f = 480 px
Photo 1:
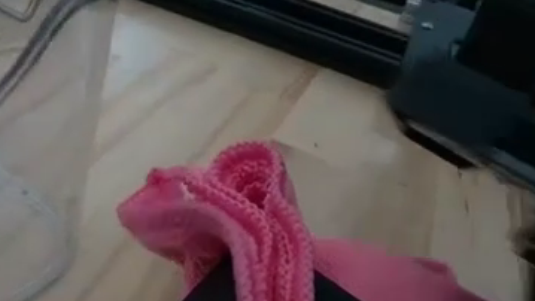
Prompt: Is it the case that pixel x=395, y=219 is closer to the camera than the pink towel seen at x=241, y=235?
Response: No.

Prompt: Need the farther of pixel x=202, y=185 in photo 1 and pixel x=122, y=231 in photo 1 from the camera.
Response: Pixel x=122, y=231 in photo 1.

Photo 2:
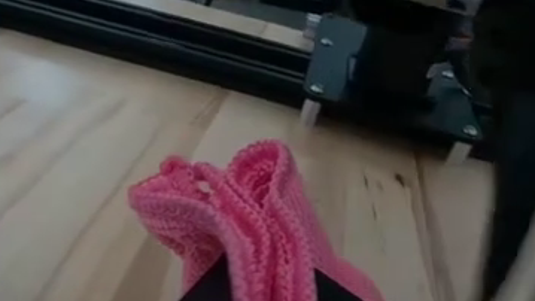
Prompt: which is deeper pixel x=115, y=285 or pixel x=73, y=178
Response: Pixel x=73, y=178.

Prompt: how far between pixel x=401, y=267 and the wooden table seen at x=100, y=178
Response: ~0.159 metres.

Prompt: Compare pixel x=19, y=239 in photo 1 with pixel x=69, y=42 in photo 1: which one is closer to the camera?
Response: Pixel x=19, y=239 in photo 1.

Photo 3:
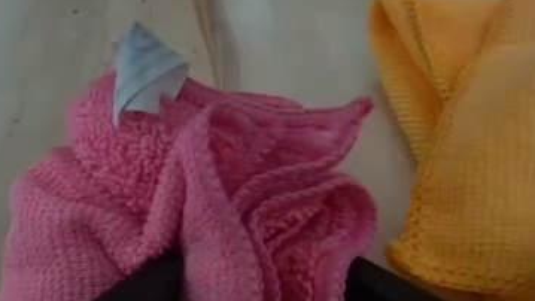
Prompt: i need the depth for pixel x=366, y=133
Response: ~0.170 metres.

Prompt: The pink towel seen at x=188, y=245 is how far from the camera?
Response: ~0.090 metres.

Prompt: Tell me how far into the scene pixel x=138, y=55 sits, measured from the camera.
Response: ~0.117 metres.

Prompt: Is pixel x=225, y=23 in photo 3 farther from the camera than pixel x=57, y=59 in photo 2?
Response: No.

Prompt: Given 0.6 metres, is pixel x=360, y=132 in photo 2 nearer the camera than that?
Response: Yes.

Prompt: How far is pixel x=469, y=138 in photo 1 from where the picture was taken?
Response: ~0.140 metres.

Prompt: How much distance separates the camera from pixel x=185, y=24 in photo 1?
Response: ~0.368 metres.

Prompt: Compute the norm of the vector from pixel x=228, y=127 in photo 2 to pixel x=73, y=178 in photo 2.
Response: ~0.113 metres.

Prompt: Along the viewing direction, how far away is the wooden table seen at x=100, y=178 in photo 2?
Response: ~0.244 metres.

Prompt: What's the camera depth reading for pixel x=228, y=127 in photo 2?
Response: ~0.319 metres.

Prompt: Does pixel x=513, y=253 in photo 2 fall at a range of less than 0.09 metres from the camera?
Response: No.

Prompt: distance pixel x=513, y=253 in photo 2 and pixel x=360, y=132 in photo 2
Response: ~0.239 metres.

